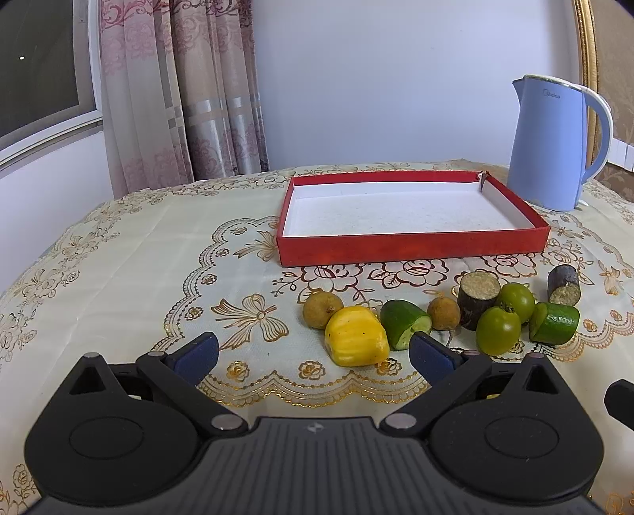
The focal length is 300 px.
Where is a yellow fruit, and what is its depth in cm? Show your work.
Position in the image: (355, 335)
Edges: (348, 306), (361, 365)
Size in pixels = √((361 − 348)² + (365 − 306)²) = 60 px
Physical size ≈ 4.2 cm
Distance = focal length × physical size / size in pixels = 300 × 4.2 / 60 = 21.0 cm
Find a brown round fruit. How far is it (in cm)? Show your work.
Position in the image: (320, 306)
Edges: (306, 323), (333, 293)
Size in pixels = √((333 − 306)² + (323 − 293)²) = 40 px
Physical size ≈ 3.0 cm
Distance = focal length × physical size / size in pixels = 300 × 3.0 / 40 = 22.5 cm
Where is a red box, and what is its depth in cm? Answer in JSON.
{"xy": [320, 218], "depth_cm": 37.7}
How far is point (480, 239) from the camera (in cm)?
27.0
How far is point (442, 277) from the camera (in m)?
0.26
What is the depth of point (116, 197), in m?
0.79
